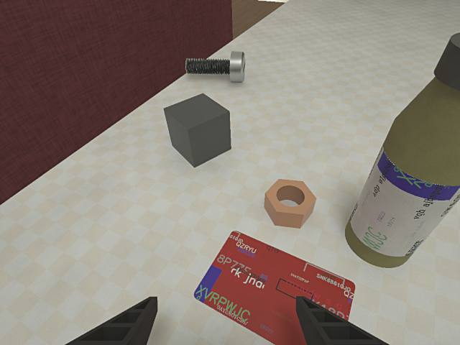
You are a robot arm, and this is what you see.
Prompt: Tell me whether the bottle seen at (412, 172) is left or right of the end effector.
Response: right

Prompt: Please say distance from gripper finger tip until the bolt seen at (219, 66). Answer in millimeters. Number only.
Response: 301

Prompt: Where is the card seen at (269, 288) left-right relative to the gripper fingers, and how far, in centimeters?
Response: 2.6 to the right

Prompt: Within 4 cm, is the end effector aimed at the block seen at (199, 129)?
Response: no

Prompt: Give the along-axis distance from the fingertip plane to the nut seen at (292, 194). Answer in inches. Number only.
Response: 3.6

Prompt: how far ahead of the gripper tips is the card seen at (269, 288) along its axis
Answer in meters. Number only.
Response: 0.041

